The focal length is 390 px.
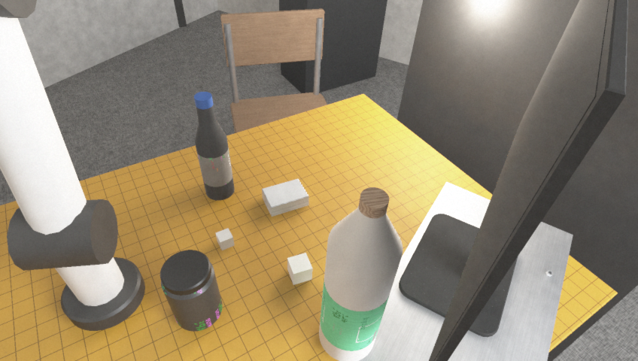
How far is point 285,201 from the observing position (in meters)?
0.78

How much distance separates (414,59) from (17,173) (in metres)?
1.02

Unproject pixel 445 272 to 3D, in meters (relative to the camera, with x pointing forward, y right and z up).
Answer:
(0.695, 0.226, -0.165)

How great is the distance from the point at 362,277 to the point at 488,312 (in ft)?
1.10

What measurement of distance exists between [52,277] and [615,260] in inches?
44.19

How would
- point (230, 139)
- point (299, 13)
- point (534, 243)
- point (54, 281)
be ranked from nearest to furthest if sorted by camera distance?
point (54, 281)
point (534, 243)
point (230, 139)
point (299, 13)

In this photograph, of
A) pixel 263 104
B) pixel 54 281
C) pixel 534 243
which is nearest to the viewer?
pixel 54 281

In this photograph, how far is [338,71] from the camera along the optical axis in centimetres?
271.7

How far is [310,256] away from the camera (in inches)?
28.31

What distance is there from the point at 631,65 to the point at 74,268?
97.4 cm

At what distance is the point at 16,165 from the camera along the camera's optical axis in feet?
1.41

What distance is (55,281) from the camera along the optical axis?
660mm

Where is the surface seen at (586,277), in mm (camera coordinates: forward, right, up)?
(714, 490, -177)

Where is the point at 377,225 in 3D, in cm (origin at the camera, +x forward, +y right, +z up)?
(40.8, 6.1, -4.7)

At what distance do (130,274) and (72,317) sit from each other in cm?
9.6

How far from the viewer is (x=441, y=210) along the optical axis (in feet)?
2.68

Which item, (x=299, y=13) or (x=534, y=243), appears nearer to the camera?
(x=534, y=243)

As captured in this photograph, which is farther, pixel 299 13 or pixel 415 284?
pixel 299 13

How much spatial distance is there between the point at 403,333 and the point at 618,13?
1.706ft

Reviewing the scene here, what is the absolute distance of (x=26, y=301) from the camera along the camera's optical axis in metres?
0.63

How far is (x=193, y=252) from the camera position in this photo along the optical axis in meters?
0.57

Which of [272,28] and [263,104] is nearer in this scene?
[272,28]

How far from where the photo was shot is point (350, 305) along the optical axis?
1.547ft
